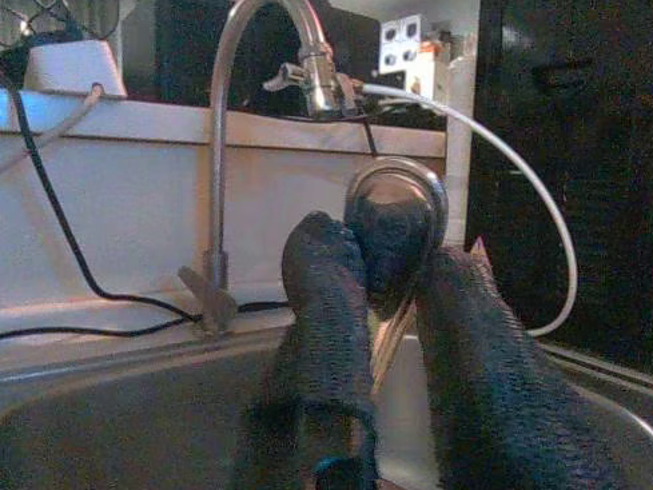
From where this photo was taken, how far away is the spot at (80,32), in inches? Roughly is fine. 19 in
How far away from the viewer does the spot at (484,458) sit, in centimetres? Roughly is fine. 6 cm
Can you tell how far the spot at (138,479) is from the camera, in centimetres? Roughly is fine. 48 cm
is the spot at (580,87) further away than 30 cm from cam yep
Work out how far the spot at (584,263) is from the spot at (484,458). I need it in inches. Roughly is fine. 21 in
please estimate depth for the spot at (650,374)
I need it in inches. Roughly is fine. 20 in
